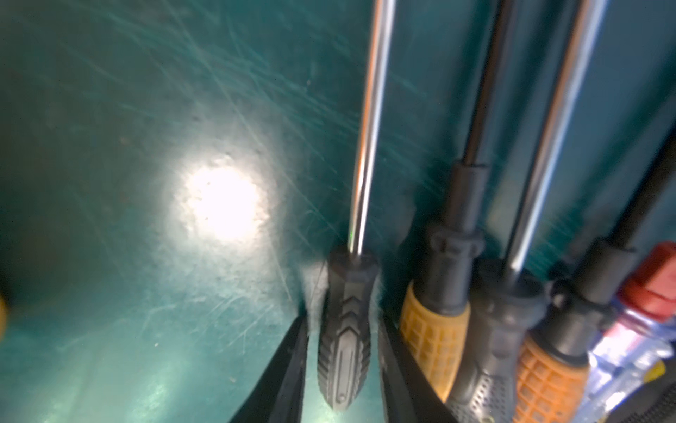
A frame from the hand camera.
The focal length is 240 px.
How far from the camera would you say the black-handled screwdriver @ (345, 311) is?

0.075m

Estimate the camera's range to the surface at (242, 245).

0.078m

Give me the direct distance from the black-handled screwdriver @ (345, 311) to the surface at (225, 129).

0.060m

Which object has the greater depth, the surface at (189, 324) or the surface at (283, 137)?

the surface at (189, 324)

Next, the distance between the surface at (283, 137) and the surface at (408, 289).

0.060m

How far off is the surface at (268, 257) from whoever took this picture?

0.081m

